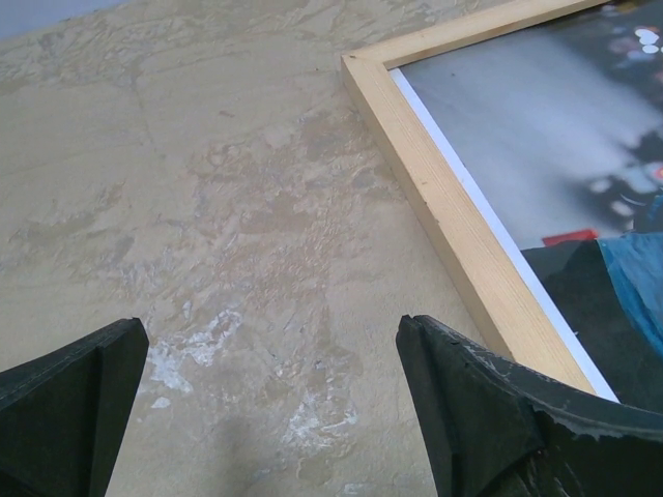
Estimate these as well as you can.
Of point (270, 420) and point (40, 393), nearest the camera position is point (40, 393).
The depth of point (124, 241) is 24.2 centimetres.
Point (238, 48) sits 32.8 centimetres from the camera.
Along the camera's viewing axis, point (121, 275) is 23.0 centimetres out.
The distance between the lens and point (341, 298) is 21.3 centimetres.
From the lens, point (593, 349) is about 18.5 centimetres away.
